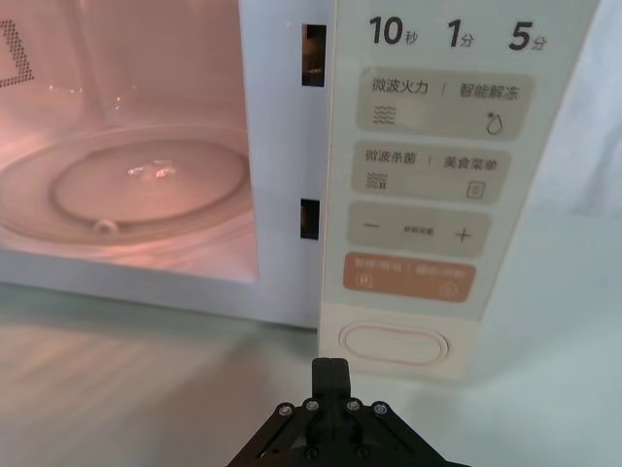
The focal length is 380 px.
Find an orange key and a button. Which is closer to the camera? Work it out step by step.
Orange key: pixel (407, 277), depth ≈ 17.9 cm
Button: pixel (394, 344), depth ≈ 20.5 cm
Depths: 17.9 < 20.5
Closer: orange key
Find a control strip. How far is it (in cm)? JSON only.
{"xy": [427, 185], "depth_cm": 15.3}
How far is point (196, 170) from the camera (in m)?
0.35
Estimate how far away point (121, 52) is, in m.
0.41
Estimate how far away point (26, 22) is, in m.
0.38
